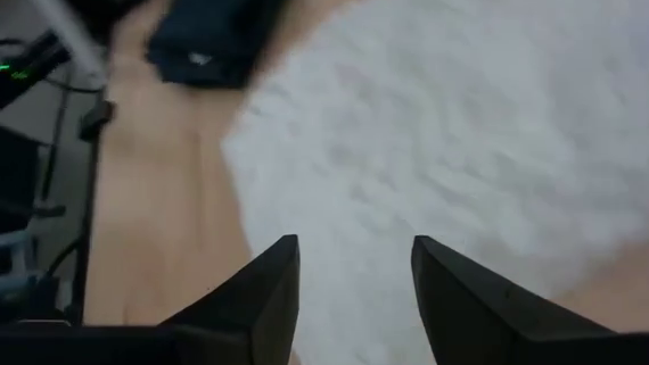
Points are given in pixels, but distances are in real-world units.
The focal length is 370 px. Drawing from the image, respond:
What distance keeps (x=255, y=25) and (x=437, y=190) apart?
0.223 metres

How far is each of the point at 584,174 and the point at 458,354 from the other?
0.510ft

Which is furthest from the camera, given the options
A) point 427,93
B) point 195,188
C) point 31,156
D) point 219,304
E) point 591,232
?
point 31,156

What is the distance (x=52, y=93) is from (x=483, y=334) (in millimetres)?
3298

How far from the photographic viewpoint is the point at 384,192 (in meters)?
0.236

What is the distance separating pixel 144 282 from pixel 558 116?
32.4cm

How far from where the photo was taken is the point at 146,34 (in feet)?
1.523

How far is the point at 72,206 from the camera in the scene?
1948mm

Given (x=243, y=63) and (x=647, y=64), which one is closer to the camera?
(x=647, y=64)

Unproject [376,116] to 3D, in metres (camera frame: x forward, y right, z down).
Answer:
(0.260, 0.036, -0.046)

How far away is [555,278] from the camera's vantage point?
0.178 meters

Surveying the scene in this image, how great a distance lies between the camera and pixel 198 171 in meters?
0.327

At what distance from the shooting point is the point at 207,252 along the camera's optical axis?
288 mm

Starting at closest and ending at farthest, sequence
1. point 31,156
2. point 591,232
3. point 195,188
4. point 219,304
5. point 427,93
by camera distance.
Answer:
1. point 219,304
2. point 591,232
3. point 427,93
4. point 195,188
5. point 31,156

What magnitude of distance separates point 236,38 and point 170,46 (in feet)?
0.246

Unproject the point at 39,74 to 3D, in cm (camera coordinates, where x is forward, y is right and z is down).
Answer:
(56.6, -44.4, -16.8)

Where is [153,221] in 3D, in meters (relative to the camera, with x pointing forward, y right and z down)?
(0.332, -0.156, 0.035)

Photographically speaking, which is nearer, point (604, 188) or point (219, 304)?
point (219, 304)

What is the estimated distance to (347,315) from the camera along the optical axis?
21.9cm

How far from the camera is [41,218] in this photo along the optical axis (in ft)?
6.260

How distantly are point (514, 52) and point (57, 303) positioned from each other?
0.415 metres

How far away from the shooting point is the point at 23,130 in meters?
2.233

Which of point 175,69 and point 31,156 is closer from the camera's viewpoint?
point 175,69
